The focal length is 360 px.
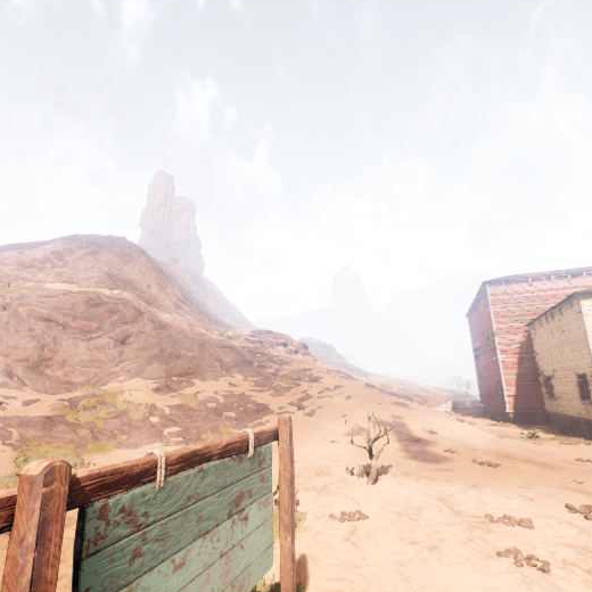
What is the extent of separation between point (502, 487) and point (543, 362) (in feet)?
64.3

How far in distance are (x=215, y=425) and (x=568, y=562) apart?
14.0 m

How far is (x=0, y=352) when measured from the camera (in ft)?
63.1

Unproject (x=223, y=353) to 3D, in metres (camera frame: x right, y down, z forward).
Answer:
(-5.39, 4.26, 26.33)

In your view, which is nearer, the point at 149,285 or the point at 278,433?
the point at 278,433

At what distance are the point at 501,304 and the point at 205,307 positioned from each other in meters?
50.6

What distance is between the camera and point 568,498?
30.4 ft

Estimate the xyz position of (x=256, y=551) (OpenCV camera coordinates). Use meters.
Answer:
(-0.37, 2.34, 3.31)

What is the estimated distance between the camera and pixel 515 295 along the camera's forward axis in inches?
1203

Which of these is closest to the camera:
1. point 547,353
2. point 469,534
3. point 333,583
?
point 333,583

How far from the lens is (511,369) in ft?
96.6

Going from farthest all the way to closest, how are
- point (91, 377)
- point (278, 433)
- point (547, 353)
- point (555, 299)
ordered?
point (555, 299), point (547, 353), point (91, 377), point (278, 433)

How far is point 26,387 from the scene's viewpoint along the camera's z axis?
18.1 m

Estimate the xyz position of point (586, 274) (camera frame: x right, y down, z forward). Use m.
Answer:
(21.95, -1.55, 29.32)

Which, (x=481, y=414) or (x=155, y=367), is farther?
(x=481, y=414)

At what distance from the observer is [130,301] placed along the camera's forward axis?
27.8 metres

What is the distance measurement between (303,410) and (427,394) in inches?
1809

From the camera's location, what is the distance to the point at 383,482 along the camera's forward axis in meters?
10.6

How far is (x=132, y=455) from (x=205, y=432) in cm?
344

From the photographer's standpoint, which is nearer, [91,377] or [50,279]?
[91,377]

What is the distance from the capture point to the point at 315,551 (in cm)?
607

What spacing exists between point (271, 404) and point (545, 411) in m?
19.7

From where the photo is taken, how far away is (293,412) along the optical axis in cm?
1959
